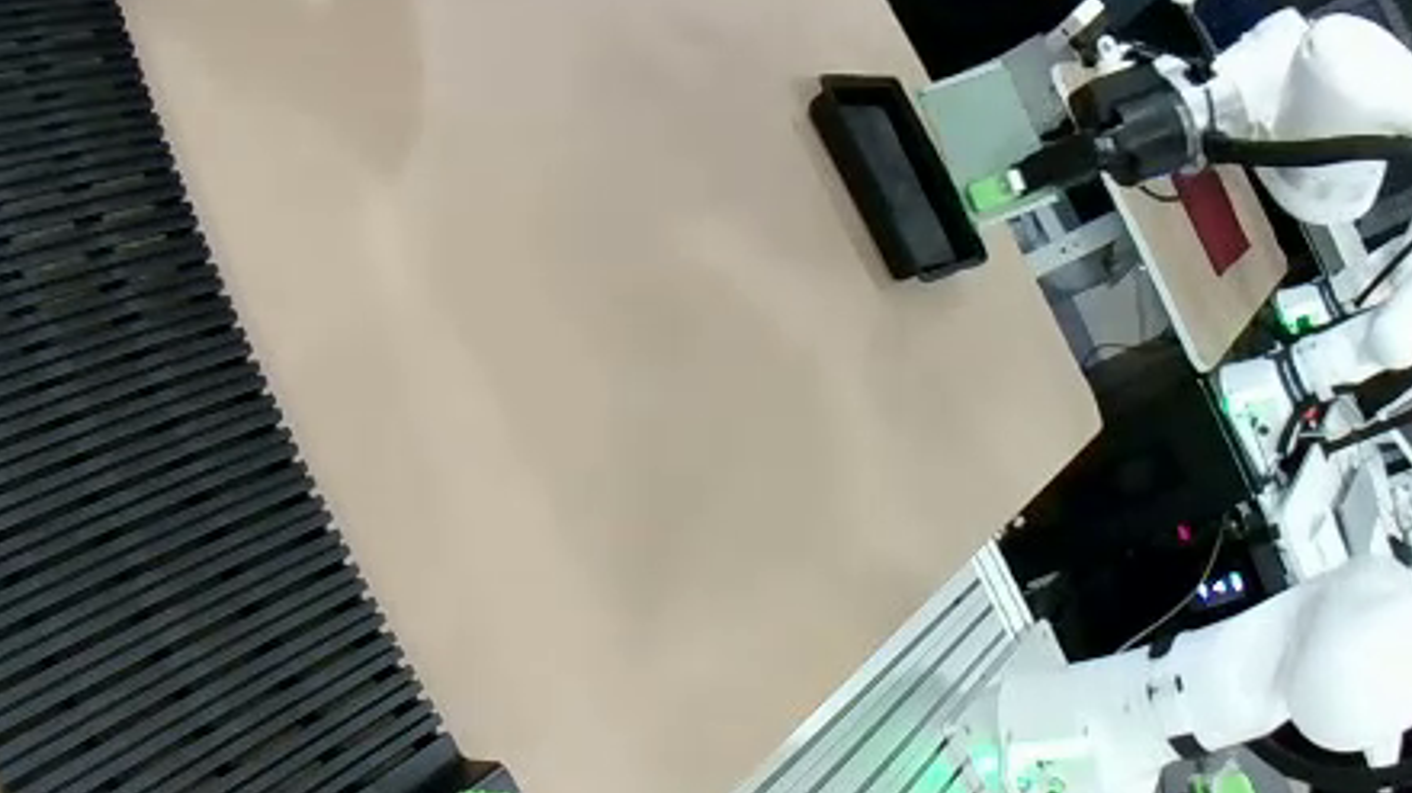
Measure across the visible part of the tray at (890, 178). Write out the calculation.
Physical size ≈ 18.9 cm
Opposite edges: (844, 76), (943, 274)
Apparent size = √((943 - 844)² + (274 - 76)²) = 221 px
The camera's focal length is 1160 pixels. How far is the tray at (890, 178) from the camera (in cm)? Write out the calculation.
Depth = focal length × physical size / apparent size = 1160 × 18.9 / 221 = 99.2 cm
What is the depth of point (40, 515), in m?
0.342
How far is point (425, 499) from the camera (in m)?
0.512
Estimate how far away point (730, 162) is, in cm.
80.2
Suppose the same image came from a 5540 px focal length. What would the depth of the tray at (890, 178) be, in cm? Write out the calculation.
Depth = focal length × physical size / apparent size = 5540 × 18.9 / 221 = 473.8 cm
